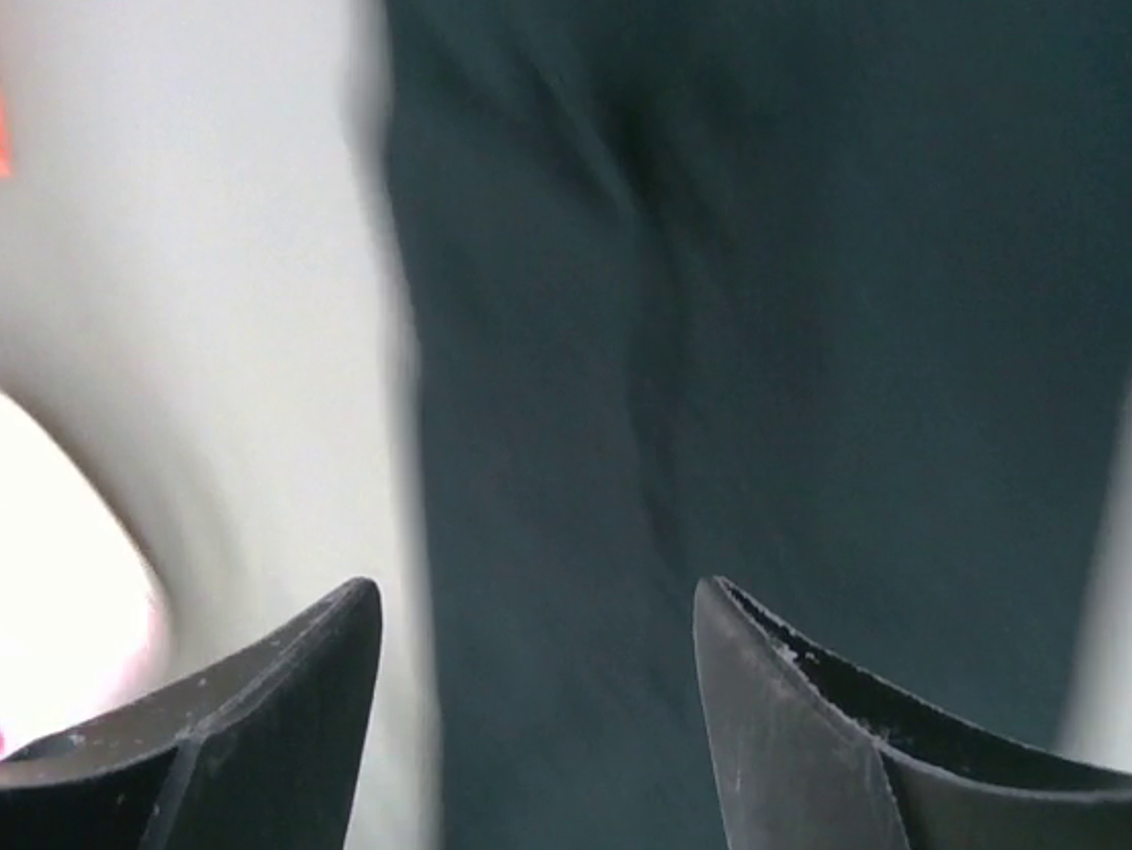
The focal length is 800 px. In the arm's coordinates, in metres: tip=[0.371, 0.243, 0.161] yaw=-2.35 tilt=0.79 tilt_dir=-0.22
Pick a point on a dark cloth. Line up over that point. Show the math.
Dark cloth: pixel (785, 270)
Spot straight below the gripper: (737, 459)
Error right in the image ≈ 0.013 m
Error up in the image ≈ 0.062 m
Image right, in the arm's axes = (cos(yaw), sin(yaw)) = (cos(-2.35), sin(-2.35)) = (-0.703, -0.711)
Image up, in the arm's axes = (-sin(yaw), cos(yaw)) = (0.711, -0.703)
Move = error right × image right + error up × image up = 0.013 × (-0.703, -0.711) + 0.062 × (0.711, -0.703) = (0.035, -0.053) m
Target = tip + move = (0.371, 0.243) + (0.035, -0.053) = (0.406, 0.190) m
Distance to move = √(0.035² + (-0.053)²) = 0.064 m
Lined up already (within 0.02 m)? 0.064 ≥ 0.02, so no
